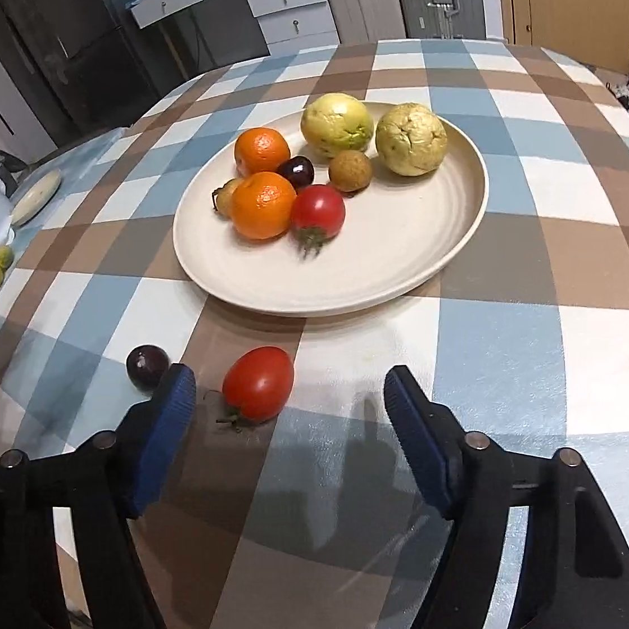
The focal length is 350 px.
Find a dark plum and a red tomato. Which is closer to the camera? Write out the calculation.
Dark plum: pixel (148, 361), depth ≈ 16.4 cm
Red tomato: pixel (258, 384), depth ≈ 13.6 cm
Comparison: 13.6 < 16.4
Closer to the camera: red tomato
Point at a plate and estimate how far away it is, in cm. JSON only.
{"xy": [42, 191], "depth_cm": 68.7}
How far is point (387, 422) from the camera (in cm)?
13.4
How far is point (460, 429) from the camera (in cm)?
7.7
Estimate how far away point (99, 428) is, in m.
0.170
